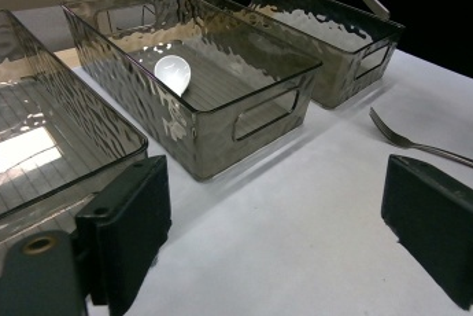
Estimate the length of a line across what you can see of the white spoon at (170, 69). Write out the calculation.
Physical span ≈ 4.5 cm
Edges: (160, 60), (188, 83)
Apparent span = √((188 - 160)² + (83 - 60)²) = 36 px
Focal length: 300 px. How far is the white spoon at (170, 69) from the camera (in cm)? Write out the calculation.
Depth = focal length × physical span / apparent span = 300 × 4.5 / 36 = 37.5 cm
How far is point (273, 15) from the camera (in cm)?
54.9
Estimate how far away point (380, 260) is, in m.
0.229
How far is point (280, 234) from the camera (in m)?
0.236
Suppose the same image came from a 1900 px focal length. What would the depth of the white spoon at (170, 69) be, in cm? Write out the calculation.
Depth = focal length × physical span / apparent span = 1900 × 4.5 / 36 = 237.5 cm
